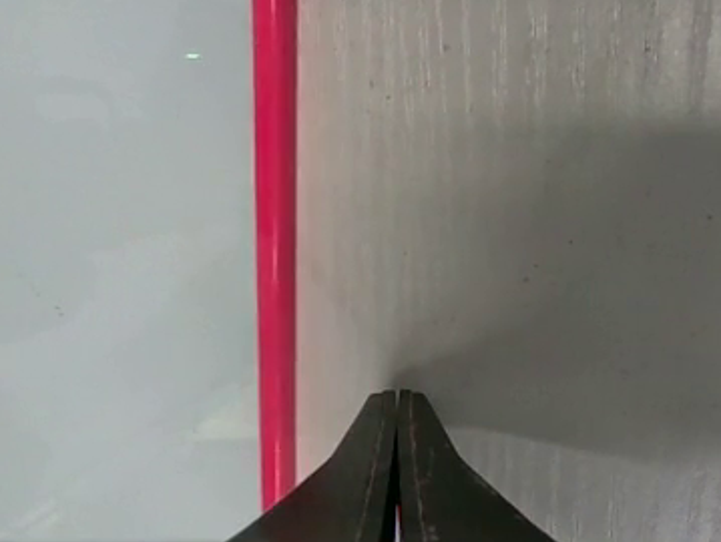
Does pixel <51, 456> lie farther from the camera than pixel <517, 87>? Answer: Yes.
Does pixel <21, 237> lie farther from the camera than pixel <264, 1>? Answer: Yes.
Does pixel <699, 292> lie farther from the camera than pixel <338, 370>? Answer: No.
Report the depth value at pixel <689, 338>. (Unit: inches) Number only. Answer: 4.6
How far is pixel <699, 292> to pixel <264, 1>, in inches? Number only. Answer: 3.4
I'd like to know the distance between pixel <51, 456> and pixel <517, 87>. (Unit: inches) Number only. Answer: 6.6
